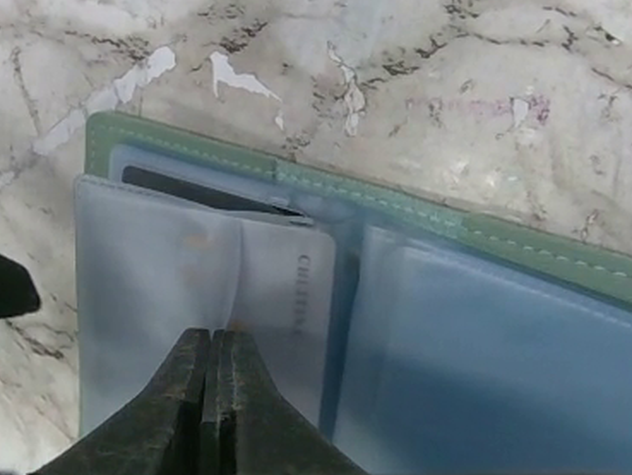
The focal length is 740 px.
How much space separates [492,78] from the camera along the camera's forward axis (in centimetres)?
13.5

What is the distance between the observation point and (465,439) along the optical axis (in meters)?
0.143

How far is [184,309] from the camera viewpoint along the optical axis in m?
0.156

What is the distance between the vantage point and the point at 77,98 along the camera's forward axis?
0.643ft

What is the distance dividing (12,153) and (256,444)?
0.164 metres

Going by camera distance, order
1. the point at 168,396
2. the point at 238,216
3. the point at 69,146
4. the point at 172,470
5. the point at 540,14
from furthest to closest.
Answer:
the point at 69,146
the point at 238,216
the point at 540,14
the point at 168,396
the point at 172,470

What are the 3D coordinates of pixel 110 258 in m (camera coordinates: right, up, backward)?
(-0.045, -0.005, -0.160)

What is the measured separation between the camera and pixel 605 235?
130mm

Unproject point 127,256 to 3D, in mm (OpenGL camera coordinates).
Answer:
(-41, -4, -158)

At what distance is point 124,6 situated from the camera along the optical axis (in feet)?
0.590

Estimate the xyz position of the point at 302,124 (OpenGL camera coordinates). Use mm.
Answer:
(-3, 24, -159)

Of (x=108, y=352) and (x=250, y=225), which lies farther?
(x=108, y=352)

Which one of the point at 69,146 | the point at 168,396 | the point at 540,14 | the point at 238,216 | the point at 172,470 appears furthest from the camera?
the point at 69,146

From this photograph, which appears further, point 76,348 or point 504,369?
point 76,348

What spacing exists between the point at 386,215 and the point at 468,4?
0.042 m

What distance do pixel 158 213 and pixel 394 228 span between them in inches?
1.91

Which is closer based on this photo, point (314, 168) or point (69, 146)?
point (314, 168)

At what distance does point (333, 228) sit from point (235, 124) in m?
0.036

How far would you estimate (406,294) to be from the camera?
14.4cm

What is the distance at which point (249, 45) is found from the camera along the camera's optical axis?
6.38 inches

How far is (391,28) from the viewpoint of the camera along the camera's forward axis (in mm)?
143

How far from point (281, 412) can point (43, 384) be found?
161mm

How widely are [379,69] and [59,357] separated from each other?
0.460 feet
